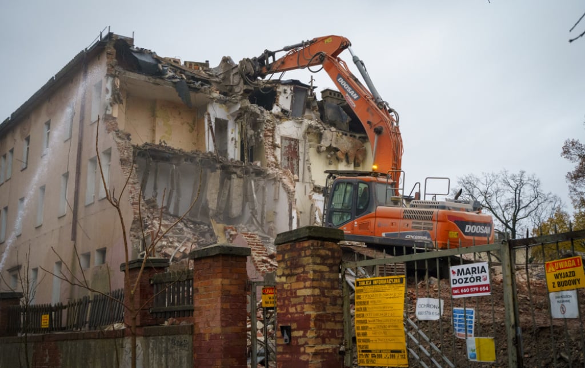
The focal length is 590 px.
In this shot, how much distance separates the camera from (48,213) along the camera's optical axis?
81.5 feet

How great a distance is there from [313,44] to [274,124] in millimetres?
5845

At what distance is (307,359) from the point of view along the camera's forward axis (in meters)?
6.41

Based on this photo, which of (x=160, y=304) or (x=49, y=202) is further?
(x=49, y=202)

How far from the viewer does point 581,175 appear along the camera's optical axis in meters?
34.6

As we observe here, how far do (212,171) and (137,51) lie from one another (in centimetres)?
562

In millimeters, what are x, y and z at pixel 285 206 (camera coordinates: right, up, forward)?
(-268, -933, 24219)

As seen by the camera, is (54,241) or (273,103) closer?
(54,241)

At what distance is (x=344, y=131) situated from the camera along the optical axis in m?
31.1

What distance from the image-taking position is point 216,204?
22.0 meters

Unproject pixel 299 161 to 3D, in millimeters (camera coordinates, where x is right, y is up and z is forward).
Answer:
(342, 1095, 28422)

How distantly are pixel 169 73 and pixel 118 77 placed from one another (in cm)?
232

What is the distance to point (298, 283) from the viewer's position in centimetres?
671

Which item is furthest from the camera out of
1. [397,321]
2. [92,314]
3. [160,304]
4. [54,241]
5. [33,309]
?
[54,241]

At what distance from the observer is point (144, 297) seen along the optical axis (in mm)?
9156

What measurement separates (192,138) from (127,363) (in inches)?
677

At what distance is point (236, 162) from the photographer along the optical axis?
23.0m

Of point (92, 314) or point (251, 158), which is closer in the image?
point (92, 314)

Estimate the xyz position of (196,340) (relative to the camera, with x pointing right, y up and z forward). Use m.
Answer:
(-1.29, -2.10, 7.99)

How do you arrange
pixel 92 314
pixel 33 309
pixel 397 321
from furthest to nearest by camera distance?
pixel 33 309 > pixel 92 314 > pixel 397 321

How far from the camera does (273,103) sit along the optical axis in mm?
28172

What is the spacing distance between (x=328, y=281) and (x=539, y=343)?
3015 millimetres

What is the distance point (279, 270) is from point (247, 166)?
54.0ft
